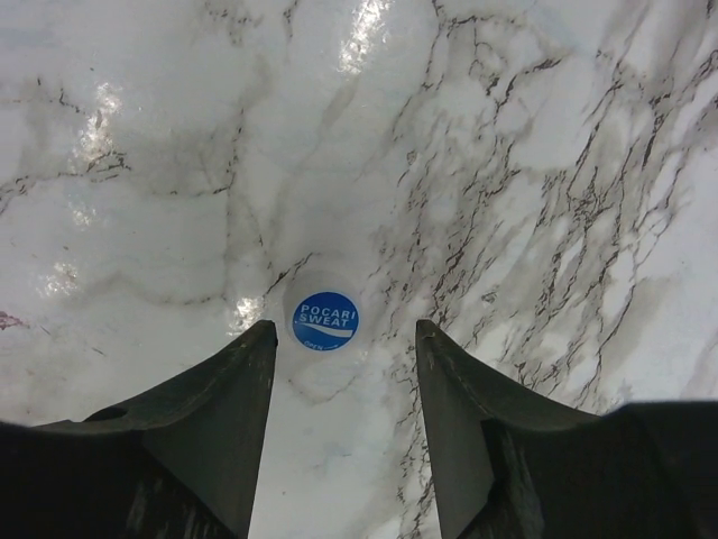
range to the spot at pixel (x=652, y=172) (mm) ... 179
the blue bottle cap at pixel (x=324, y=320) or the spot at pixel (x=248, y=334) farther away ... blue bottle cap at pixel (x=324, y=320)
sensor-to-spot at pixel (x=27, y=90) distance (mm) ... 129
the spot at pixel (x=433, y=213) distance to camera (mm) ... 168
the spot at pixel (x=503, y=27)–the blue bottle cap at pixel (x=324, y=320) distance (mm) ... 118
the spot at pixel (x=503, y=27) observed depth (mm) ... 147
